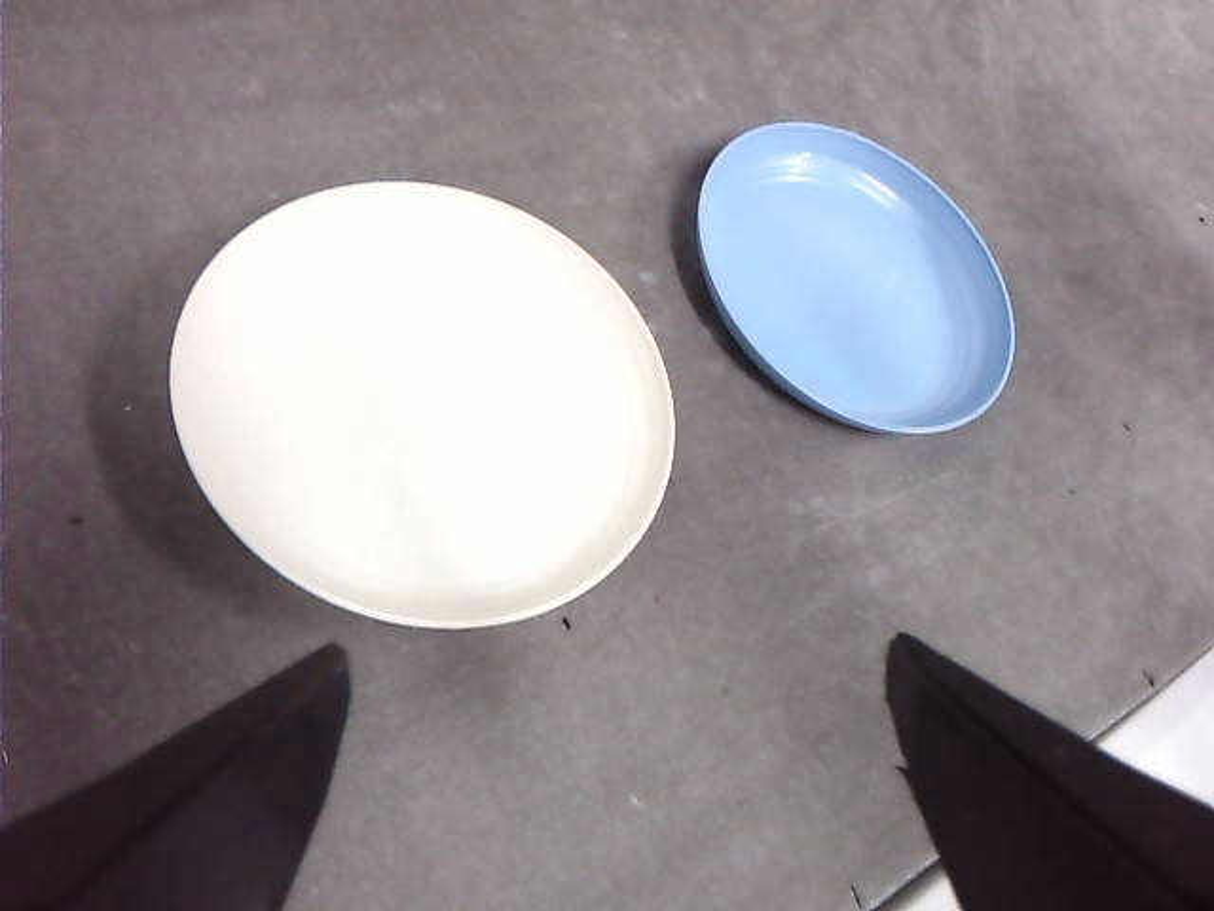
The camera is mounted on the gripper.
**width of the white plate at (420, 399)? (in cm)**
Approximately 20.0 centimetres

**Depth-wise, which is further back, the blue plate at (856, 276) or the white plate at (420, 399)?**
The blue plate

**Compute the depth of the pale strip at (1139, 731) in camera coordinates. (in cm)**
Approximately 44.1 centimetres

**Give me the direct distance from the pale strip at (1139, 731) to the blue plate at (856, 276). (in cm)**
Approximately 28.4 centimetres

